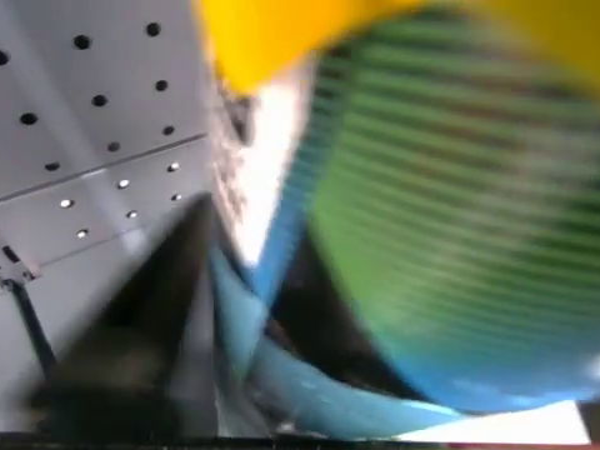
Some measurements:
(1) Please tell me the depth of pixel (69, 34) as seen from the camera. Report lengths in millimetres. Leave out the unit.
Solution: 147
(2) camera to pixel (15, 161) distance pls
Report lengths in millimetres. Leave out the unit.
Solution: 171
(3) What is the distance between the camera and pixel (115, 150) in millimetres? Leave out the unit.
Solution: 193
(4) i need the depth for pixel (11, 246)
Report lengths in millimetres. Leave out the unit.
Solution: 199
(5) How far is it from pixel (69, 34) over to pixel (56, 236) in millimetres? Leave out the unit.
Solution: 102
